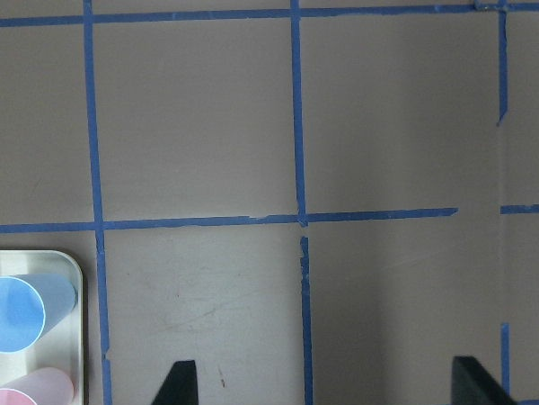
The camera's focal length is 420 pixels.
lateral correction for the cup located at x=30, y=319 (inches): left by 12.2
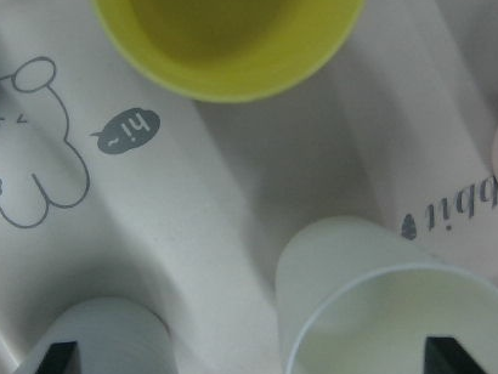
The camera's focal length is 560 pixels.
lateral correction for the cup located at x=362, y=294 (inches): right by 2.3
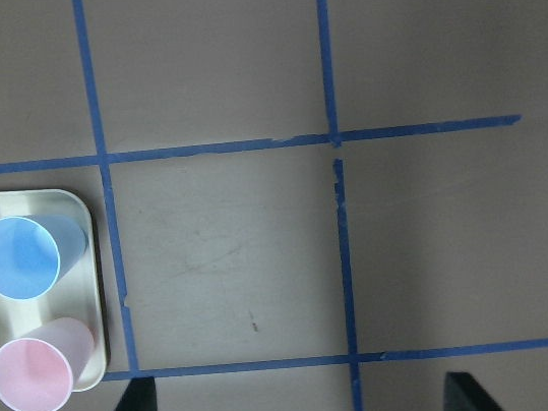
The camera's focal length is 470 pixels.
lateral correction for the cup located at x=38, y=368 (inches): left by 9.0
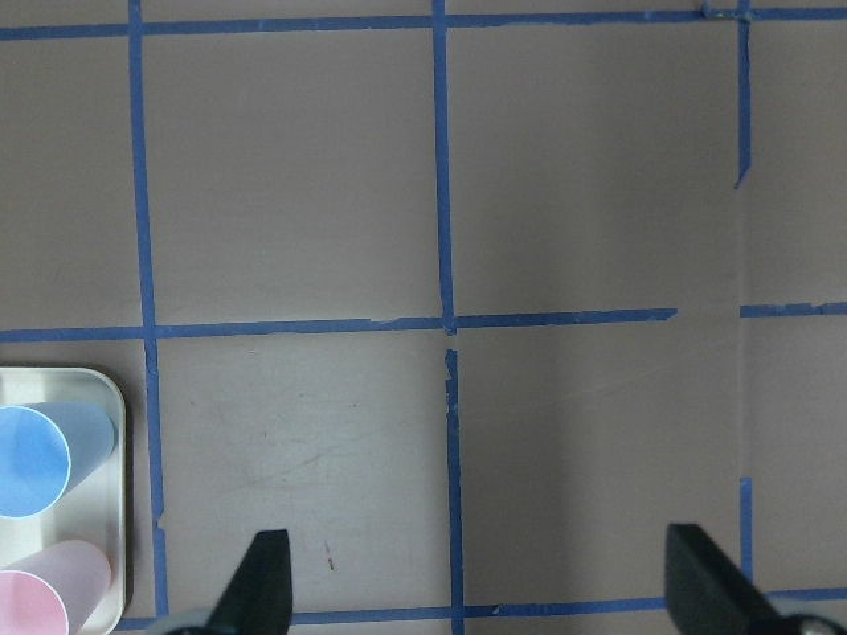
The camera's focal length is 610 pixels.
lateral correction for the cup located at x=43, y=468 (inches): left by 12.3
